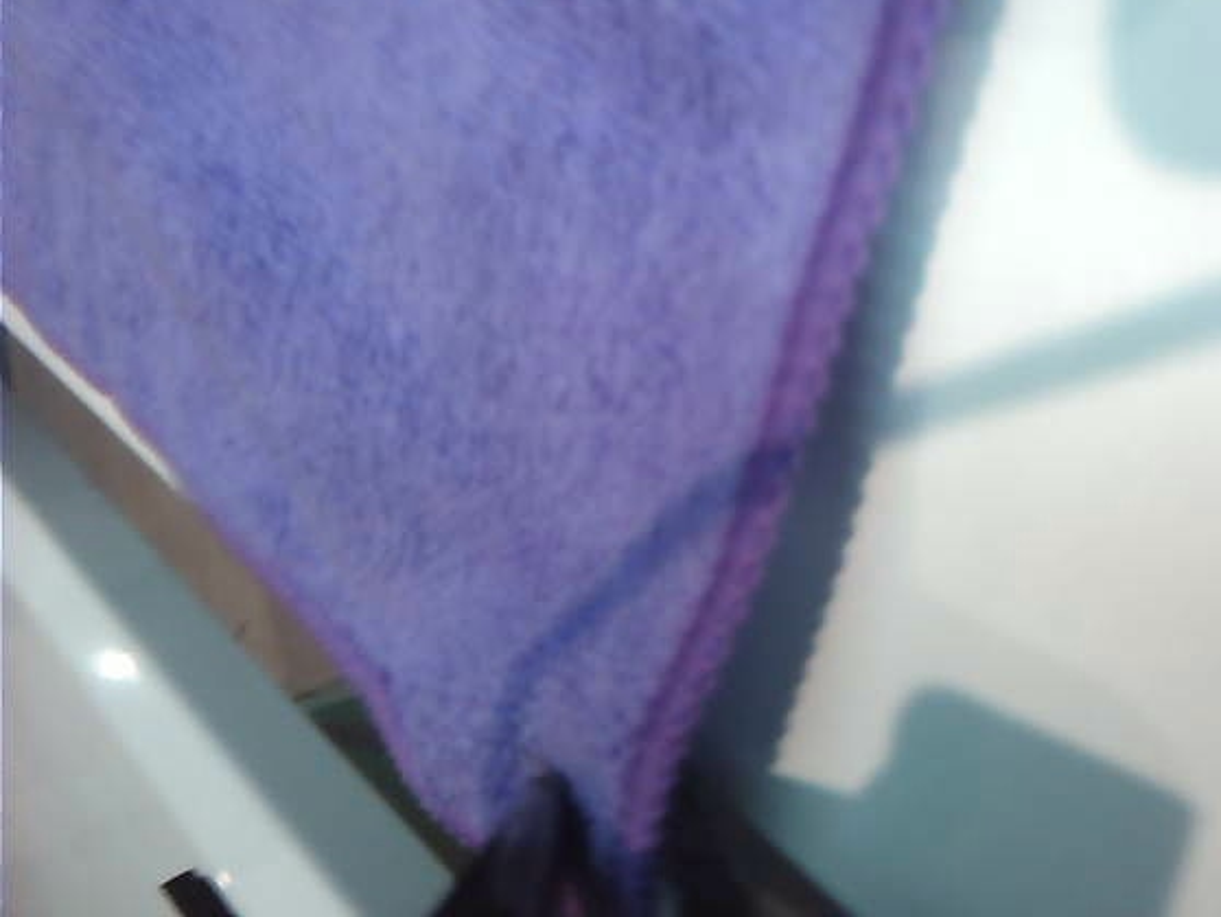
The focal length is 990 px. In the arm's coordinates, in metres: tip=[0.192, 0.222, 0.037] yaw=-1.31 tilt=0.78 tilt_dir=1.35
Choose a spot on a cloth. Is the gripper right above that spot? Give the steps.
Cloth: at (440, 261)
Going straight down, the gripper lands at: (619, 776)
Error right in the image ≈ -0.028 m
Error up in the image ≈ 0.047 m
Image right, in the arm's axes = (cos(yaw), sin(yaw)) = (cos(-1.31), sin(-1.31)) = (0.258, -0.966)
Image up, in the arm's axes = (-sin(yaw), cos(yaw)) = (0.966, 0.258)
Move = error right × image right + error up × image up = -0.028 × (0.258, -0.966) + 0.047 × (0.966, 0.258) = (0.038, 0.039) m
Target = tip + move = (0.192, 0.222) + (0.038, 0.039) = (0.230, 0.261) m
Length of the move = √(0.038² + 0.039²) = 0.054 m
Lined up (within 0.02 m)? 0.054 ≥ 0.02, so no
